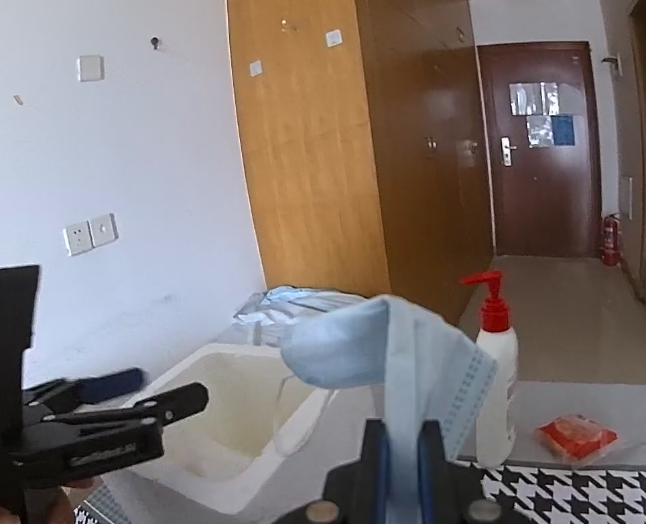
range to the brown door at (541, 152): 321 cm.
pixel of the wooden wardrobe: (332, 125)
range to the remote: No remote in this image.
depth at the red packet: 33 cm.
